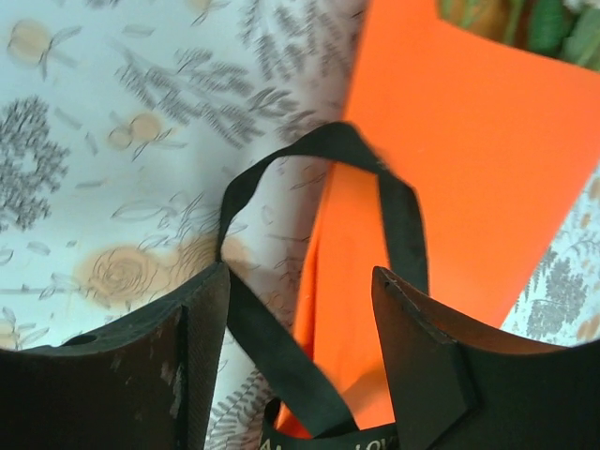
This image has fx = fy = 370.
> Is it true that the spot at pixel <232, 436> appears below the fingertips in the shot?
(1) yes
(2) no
1
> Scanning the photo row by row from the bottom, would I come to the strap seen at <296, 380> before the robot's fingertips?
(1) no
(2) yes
2
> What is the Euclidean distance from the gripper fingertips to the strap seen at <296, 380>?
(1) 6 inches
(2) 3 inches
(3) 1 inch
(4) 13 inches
2
